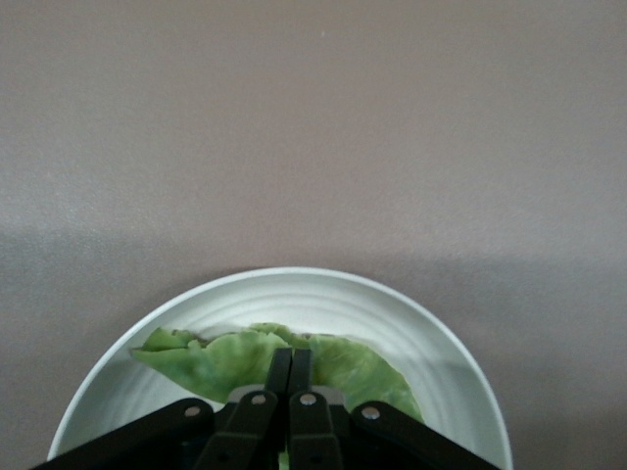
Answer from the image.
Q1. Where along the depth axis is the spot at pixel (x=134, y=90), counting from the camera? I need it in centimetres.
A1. 18 centimetres.

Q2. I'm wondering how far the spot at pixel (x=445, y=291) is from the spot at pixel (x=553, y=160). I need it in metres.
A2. 0.09 metres.

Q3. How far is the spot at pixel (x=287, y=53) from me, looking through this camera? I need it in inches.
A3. 8 inches.

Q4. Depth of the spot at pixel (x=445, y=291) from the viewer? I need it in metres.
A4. 0.20 metres.

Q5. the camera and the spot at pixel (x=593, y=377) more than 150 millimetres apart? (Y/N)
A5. Y.

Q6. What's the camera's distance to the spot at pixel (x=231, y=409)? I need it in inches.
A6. 5 inches.

